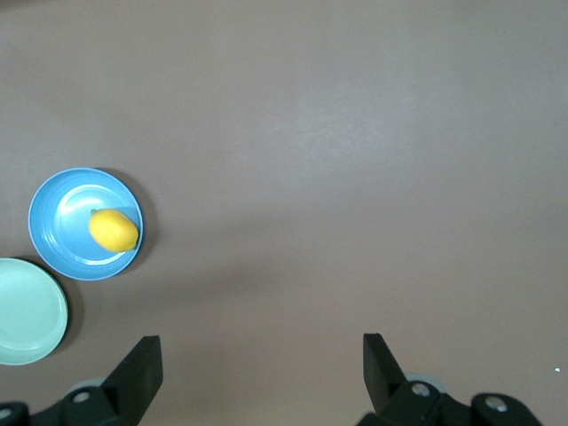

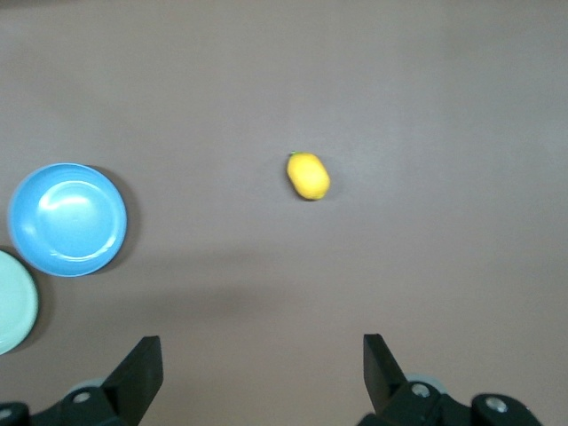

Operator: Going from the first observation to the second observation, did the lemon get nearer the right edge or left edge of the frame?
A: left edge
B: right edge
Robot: B
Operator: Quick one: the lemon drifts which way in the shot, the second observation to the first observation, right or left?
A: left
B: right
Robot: A
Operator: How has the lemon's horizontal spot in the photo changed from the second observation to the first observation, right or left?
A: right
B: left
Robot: B
